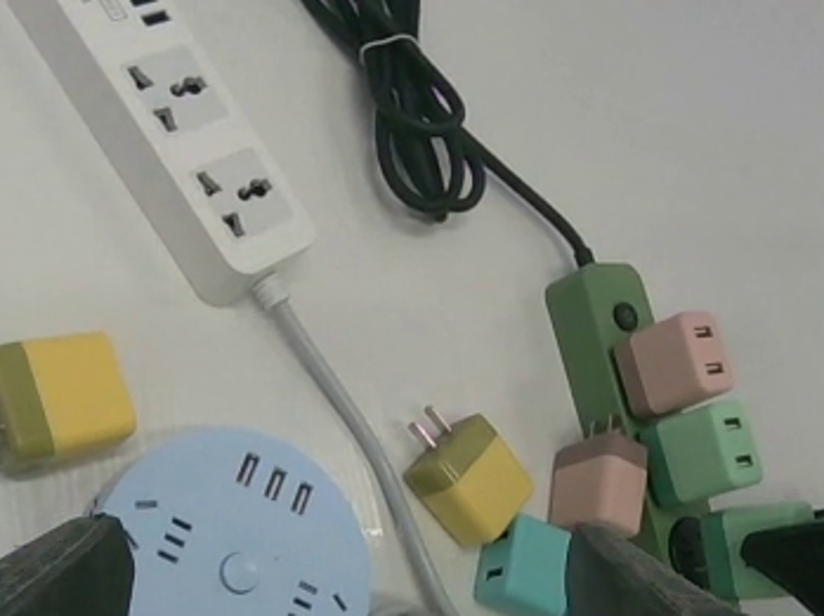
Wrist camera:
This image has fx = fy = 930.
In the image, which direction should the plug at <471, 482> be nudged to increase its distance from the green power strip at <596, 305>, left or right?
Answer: left
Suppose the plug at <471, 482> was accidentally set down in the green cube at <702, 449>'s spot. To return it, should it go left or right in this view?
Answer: left
